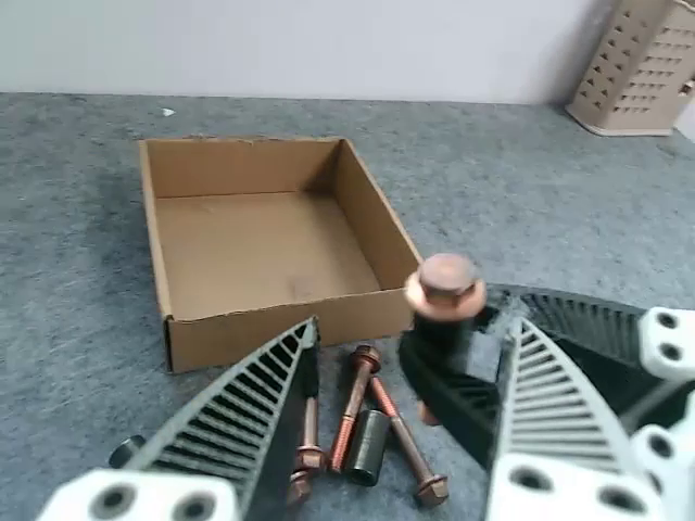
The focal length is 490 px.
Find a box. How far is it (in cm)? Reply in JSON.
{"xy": [272, 321], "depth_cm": 25.5}
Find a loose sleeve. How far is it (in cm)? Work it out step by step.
Position in the image: (369, 447)
Opposite edges: (358, 483), (377, 410)
Apparent size = √((377 − 358)² + (483 − 410)²) = 75 px
True size ≈ 3.6 cm
Distance from the camera = focal length × true size / apparent size = 490 × 3.6 / 75 = 23.5 cm
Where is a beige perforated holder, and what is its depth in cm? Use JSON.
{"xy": [642, 64], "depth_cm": 53.7}
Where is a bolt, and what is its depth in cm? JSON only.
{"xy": [445, 288], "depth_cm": 12.1}
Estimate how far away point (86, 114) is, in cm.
41.6
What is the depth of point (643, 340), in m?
0.128
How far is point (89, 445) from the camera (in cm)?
23.4
